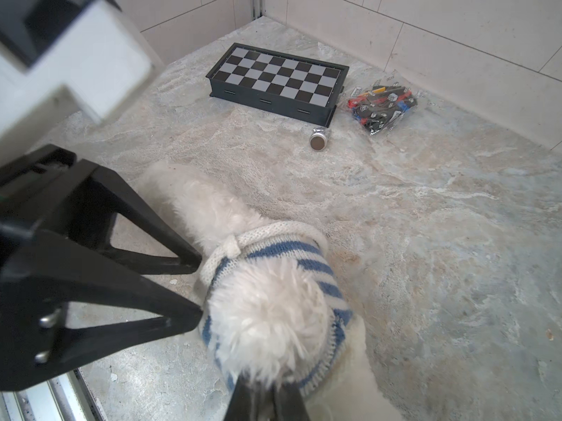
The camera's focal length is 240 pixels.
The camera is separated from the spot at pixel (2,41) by 6.5cm.
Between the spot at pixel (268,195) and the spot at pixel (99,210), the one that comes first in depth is the spot at pixel (99,210).
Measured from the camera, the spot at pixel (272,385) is 7.0cm away.
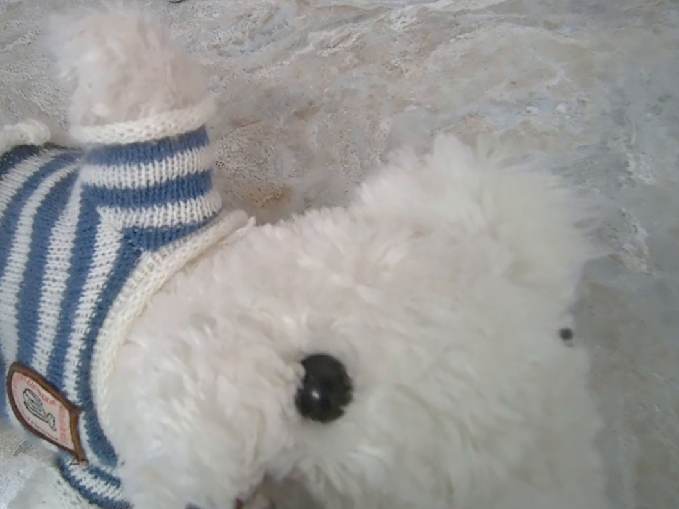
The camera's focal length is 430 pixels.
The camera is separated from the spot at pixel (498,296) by 10.7cm.
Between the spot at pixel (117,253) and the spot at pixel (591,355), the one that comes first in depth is the spot at pixel (117,253).
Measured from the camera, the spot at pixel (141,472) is 8.7cm away.
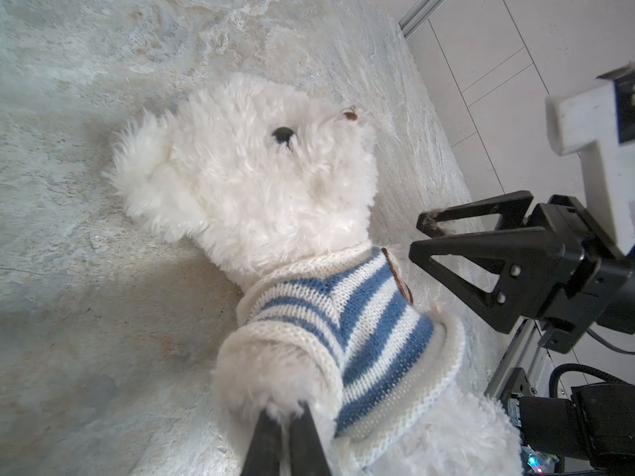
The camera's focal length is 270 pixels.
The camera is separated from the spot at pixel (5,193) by 11.5cm.
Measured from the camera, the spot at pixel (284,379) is 8.7cm away.
